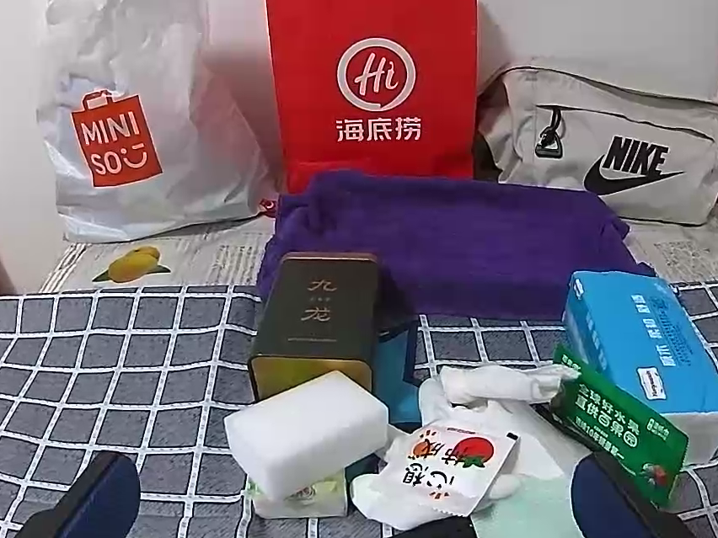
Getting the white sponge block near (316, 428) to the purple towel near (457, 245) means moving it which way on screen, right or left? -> right
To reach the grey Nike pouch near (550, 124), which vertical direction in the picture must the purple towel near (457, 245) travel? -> up
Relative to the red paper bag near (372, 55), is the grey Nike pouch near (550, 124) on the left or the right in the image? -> right
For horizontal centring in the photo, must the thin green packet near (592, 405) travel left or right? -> left
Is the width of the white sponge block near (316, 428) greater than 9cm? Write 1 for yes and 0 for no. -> 0
